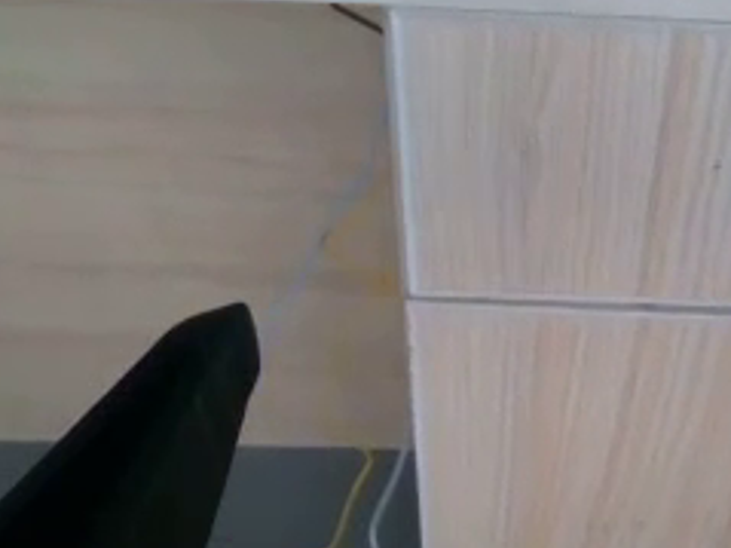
> how much farther is the surface at 344,292 compared to the surface at 677,292
(in cm)
~72.8 cm.
> Which one is less deep in the scene, the surface at 604,16 or the surface at 515,264?
The surface at 604,16.
> What is the depth value of the surface at 711,176? (in cm)
~35.6 cm.
> The surface at 558,136 is how far from the camera? (in cm)
~35.3 cm.
> Given 50 cm, is the surface at 622,274 nearer the camera than that? Answer yes or no.
Yes.
